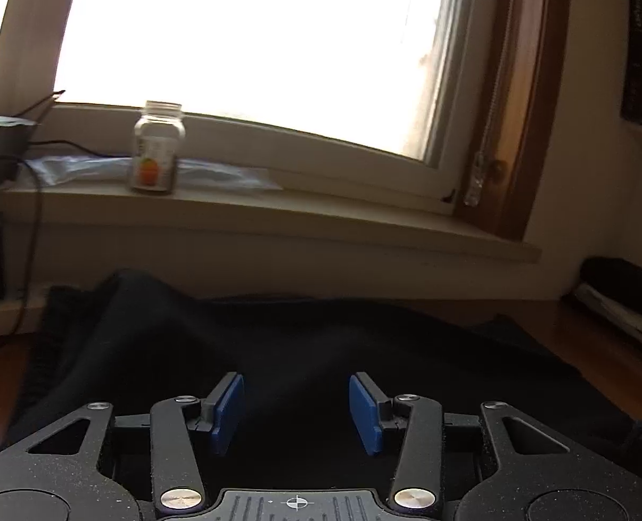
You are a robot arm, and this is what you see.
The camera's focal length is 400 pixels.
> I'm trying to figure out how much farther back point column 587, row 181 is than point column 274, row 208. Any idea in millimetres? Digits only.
326
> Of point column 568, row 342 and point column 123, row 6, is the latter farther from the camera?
no
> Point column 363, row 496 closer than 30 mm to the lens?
no
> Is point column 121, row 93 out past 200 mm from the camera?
yes
